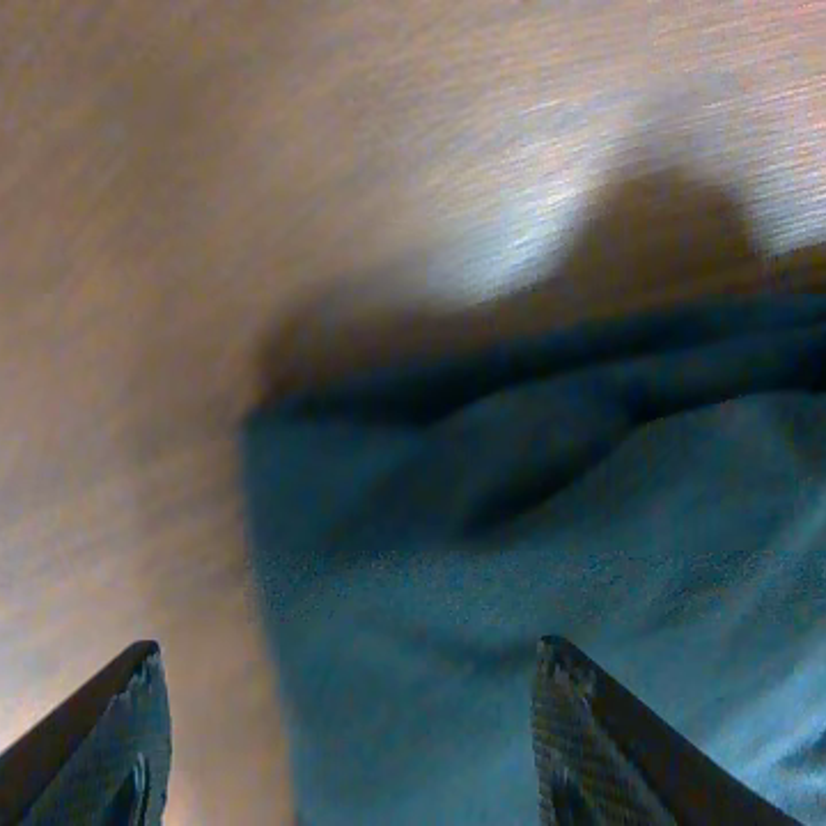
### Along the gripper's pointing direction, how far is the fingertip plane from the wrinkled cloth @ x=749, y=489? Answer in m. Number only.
0.082

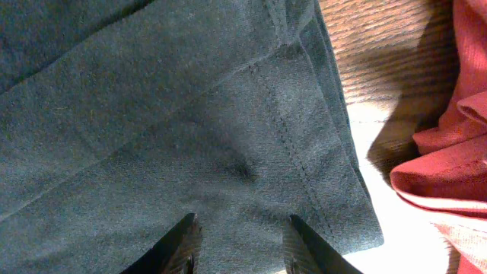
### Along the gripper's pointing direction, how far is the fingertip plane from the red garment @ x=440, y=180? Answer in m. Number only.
0.014

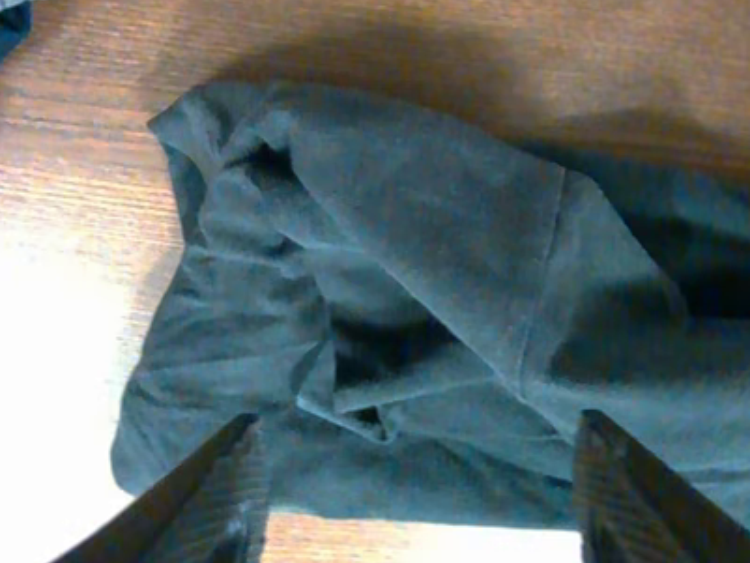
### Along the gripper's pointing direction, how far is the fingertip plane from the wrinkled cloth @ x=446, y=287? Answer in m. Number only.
0.081

